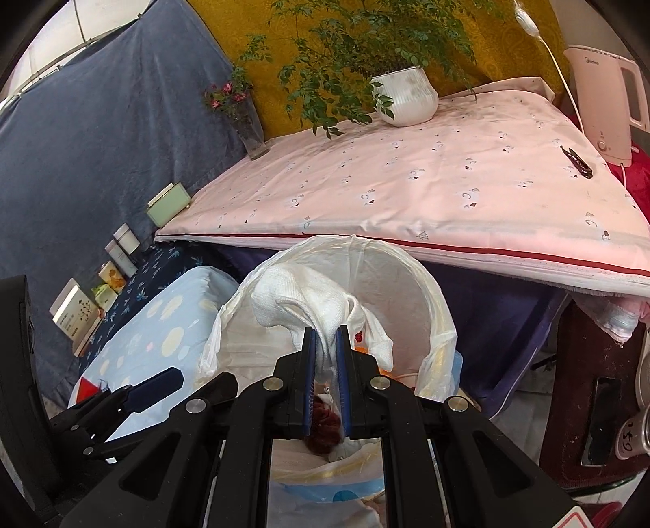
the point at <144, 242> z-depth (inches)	36.6
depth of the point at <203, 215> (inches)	22.5
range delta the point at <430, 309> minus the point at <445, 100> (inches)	-15.3
